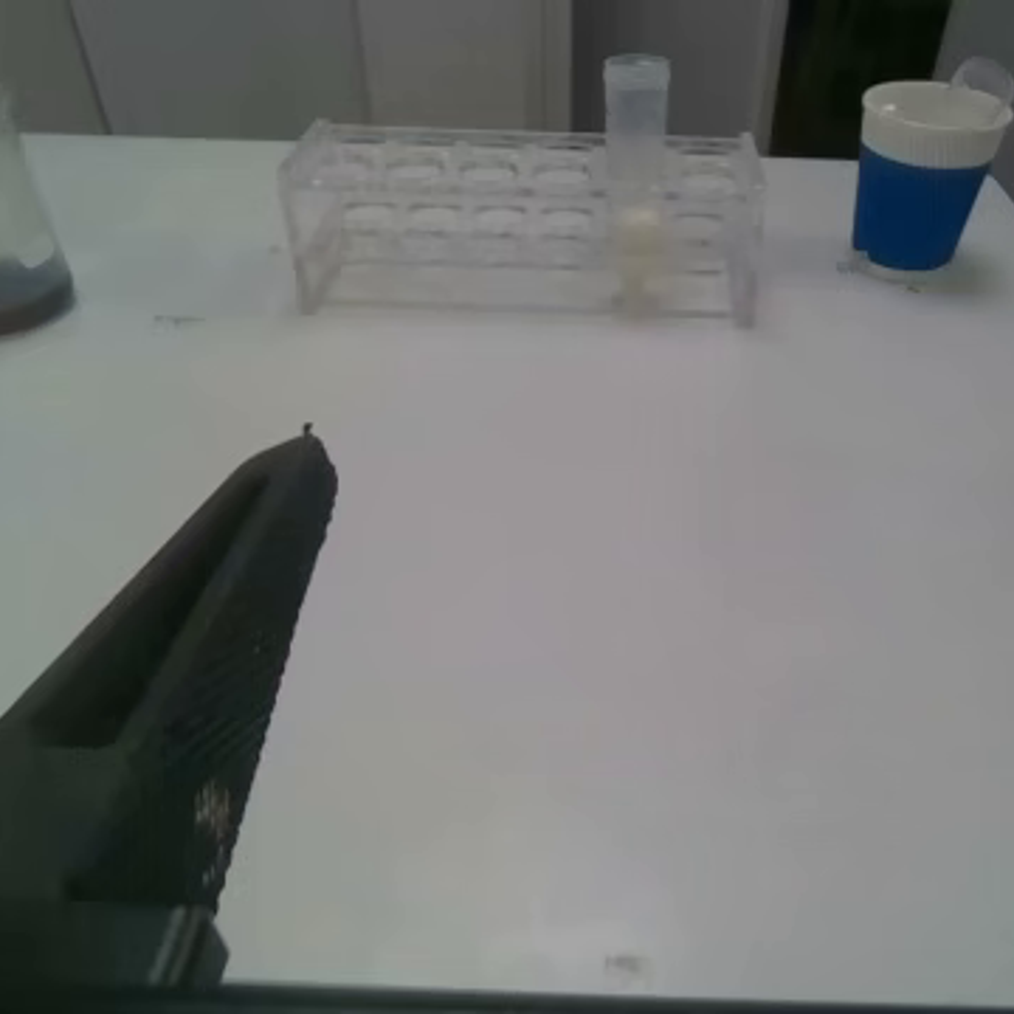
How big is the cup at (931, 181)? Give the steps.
Physical size ~ 10.3 cm
Edge pixels: (924, 271), (939, 83)
Apparent size = sqrt((939 - 924)**2 + (271 - 83)**2) = 189 px
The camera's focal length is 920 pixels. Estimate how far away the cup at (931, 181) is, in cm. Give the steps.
Distance from the camera = focal length * physical size / apparent size = 920 * 10.3 / 189 = 50.1 cm
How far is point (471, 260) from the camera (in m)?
0.507
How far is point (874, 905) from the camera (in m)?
0.250
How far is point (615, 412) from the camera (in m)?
0.417
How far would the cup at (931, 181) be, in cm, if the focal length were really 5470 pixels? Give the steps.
Distance from the camera = focal length * physical size / apparent size = 5470 * 10.3 / 189 = 298.1 cm
